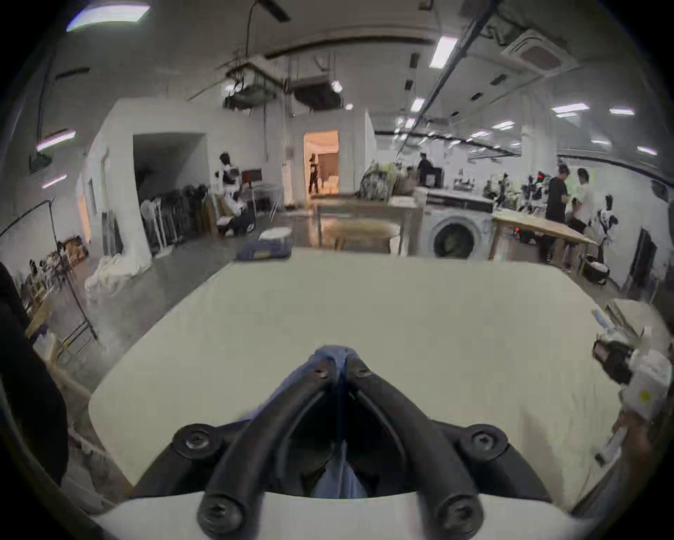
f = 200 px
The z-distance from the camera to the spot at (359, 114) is 4.89 metres.
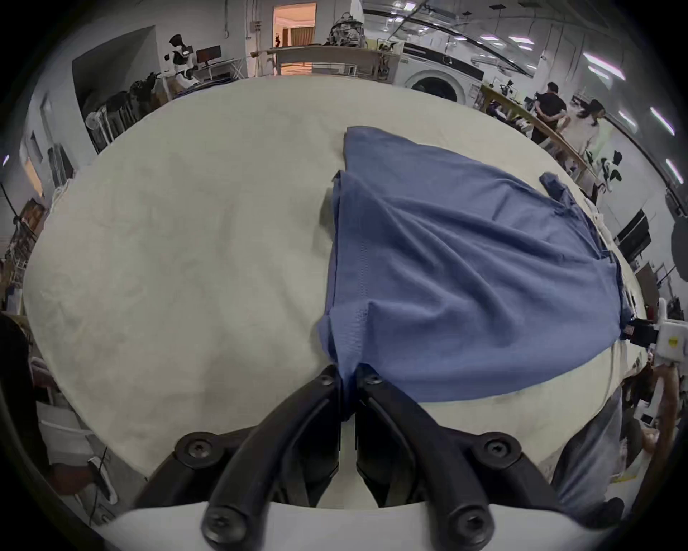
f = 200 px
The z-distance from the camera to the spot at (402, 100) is 0.39 metres.
